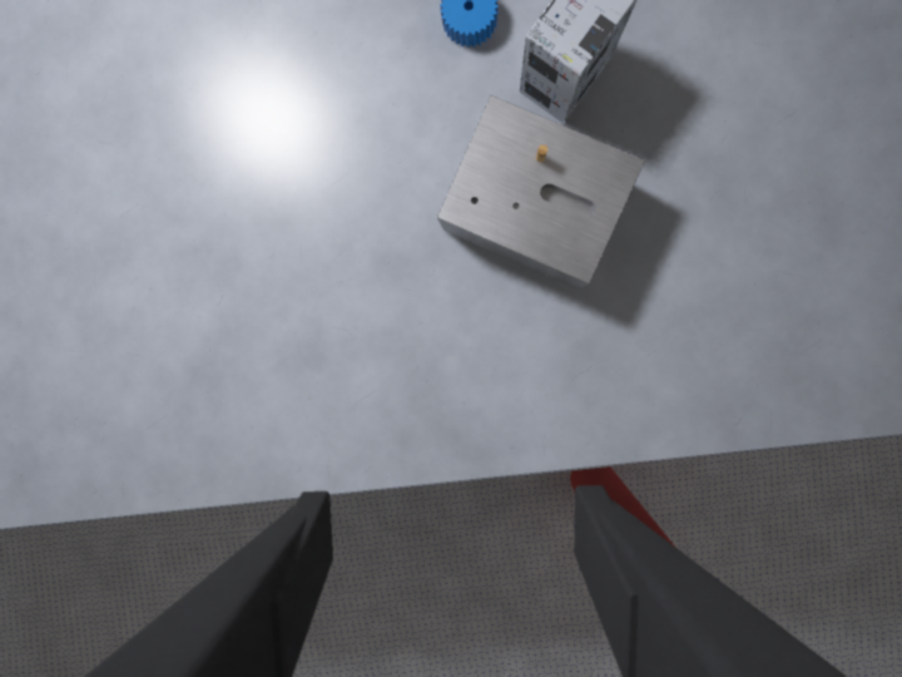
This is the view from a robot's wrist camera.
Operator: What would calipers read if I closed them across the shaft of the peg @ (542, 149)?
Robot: Around 0.7cm
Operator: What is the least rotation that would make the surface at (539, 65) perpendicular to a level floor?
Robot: Around 0°
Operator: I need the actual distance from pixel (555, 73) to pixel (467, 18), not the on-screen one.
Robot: Around 10.5cm
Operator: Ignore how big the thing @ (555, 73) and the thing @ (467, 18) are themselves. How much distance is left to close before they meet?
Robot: Around 4.5cm
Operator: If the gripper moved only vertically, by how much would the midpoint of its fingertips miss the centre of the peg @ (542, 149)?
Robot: Around 16.7cm
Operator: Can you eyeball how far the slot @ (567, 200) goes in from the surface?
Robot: Around 1.1cm
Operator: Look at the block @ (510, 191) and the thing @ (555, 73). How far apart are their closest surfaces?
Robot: Around 2.2cm
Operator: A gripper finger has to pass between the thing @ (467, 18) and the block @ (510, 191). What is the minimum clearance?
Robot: Around 6.2cm
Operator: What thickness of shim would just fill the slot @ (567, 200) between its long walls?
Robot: Around 1.3cm
